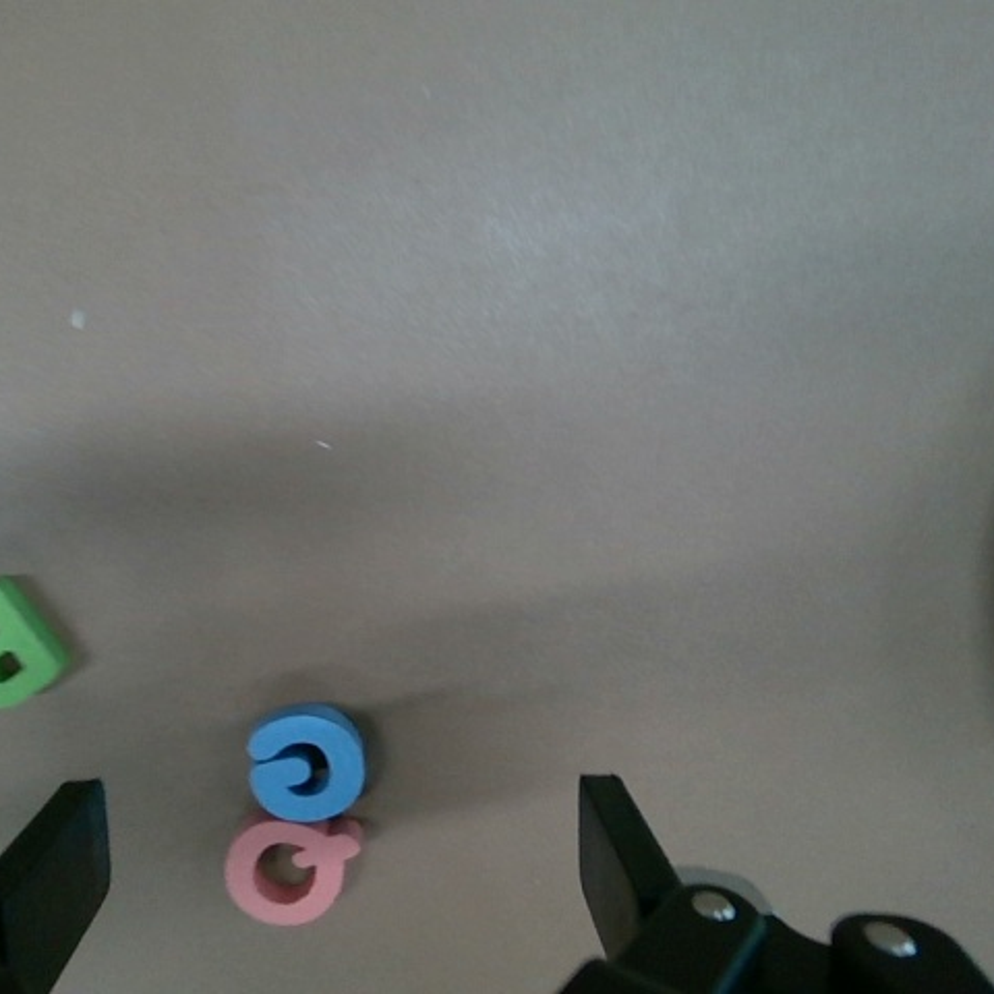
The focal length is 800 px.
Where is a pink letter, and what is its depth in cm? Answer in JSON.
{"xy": [324, 843], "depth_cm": 21.9}
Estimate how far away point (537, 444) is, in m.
0.209
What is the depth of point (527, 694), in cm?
22.1
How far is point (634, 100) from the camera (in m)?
0.195
